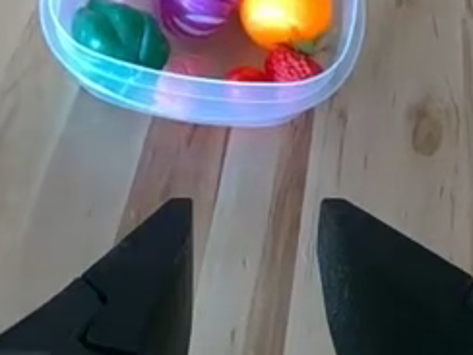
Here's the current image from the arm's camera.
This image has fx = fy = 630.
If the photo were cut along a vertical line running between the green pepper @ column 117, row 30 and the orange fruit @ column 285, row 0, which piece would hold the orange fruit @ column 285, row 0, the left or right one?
right

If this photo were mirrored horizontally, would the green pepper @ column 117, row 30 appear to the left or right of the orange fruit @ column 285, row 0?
right

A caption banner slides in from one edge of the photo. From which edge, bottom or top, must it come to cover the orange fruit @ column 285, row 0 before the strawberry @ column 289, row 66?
top

